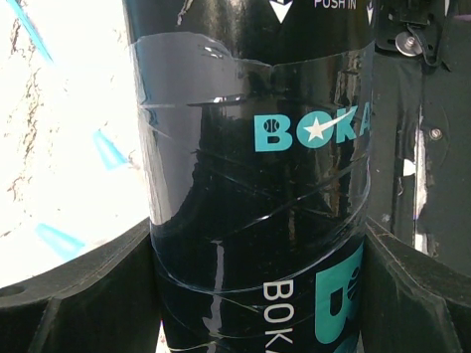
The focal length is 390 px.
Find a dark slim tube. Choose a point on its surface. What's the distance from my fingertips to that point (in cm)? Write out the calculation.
Where the fingertips would meet: at (262, 221), depth ≈ 14.9 cm
Dark slim tube: at (254, 87), depth ≈ 7.8 cm
Ahead = object depth - fingertip depth = 7.8 - 14.9 = -7.1 cm
Right of the fingertips ≈ 0.2 cm
Down from the fingertips ≈ -3.6 cm
Distance = √(ahead² + right² + down²) = √((-7.1)² + 0.2² + (-3.6)²) = 8.0 cm
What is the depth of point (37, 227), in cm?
29.4
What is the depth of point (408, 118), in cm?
36.9
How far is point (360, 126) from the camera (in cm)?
9.4
